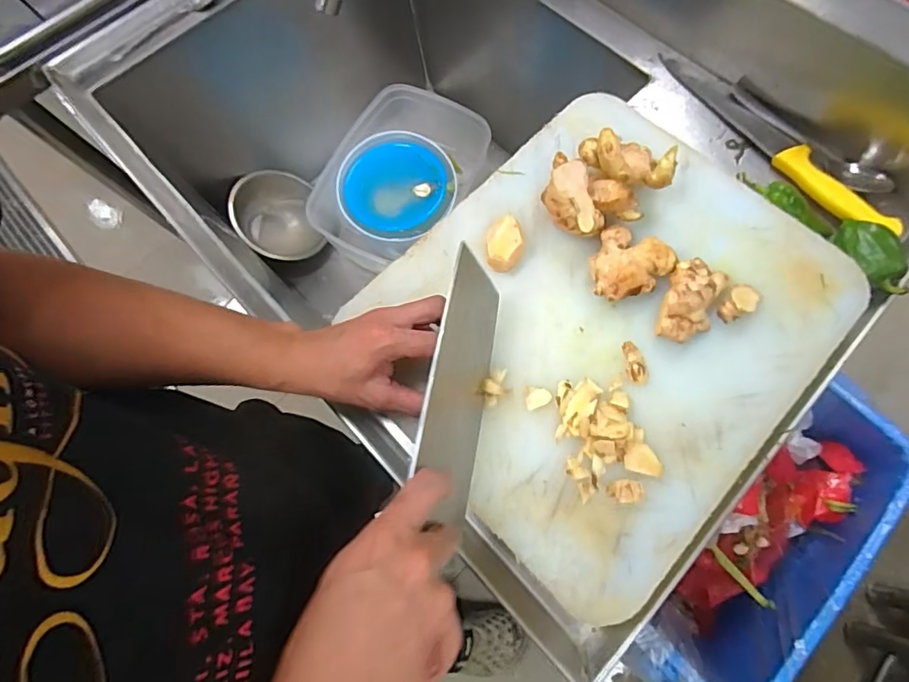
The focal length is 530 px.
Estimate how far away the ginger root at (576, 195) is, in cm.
48.6
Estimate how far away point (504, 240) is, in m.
0.480
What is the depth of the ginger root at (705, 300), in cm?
46.6
